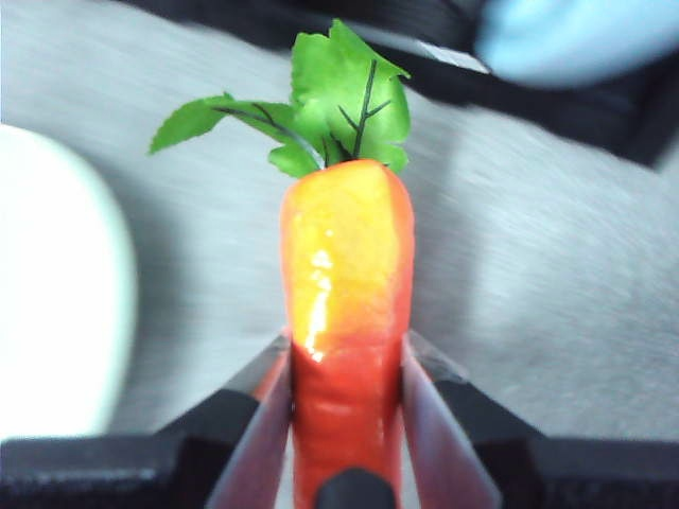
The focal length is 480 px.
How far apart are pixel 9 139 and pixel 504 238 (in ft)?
0.78

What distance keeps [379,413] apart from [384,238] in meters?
0.04

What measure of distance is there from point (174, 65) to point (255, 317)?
0.14 m

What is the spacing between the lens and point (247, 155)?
21.3 centimetres

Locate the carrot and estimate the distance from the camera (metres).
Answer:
(348, 319), 0.116 metres

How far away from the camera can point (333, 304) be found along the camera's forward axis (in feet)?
0.38

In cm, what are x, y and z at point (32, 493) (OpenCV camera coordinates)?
(-4.4, 3.4, 6.7)

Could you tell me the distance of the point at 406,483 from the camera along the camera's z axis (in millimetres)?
148

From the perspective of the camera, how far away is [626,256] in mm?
172

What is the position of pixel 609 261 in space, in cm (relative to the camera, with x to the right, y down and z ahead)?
(9.4, 0.3, 17.2)

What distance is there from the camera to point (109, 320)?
0.19 meters

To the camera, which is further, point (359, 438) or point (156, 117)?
point (156, 117)

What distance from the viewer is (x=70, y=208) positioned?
0.703 feet

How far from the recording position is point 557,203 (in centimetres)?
18.3

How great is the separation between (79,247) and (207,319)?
0.07 meters

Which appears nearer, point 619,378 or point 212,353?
point 619,378

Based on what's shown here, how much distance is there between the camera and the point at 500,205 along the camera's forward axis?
186 millimetres
